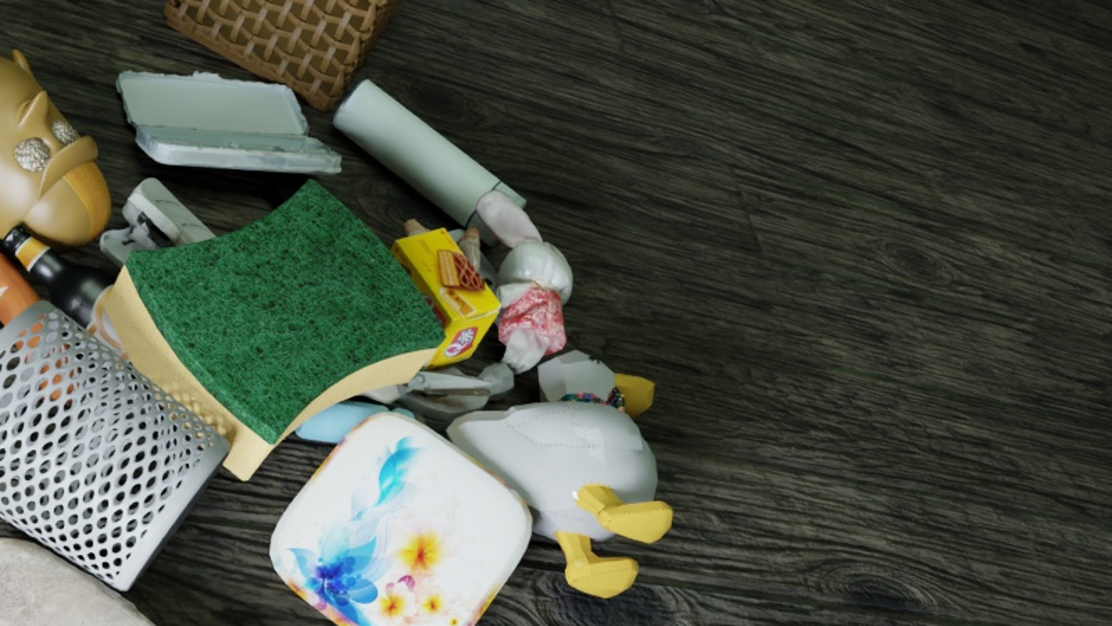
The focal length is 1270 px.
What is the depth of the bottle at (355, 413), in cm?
117.8
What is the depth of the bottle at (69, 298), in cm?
110.7
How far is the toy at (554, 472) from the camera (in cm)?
119.7
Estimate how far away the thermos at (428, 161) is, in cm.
141.9
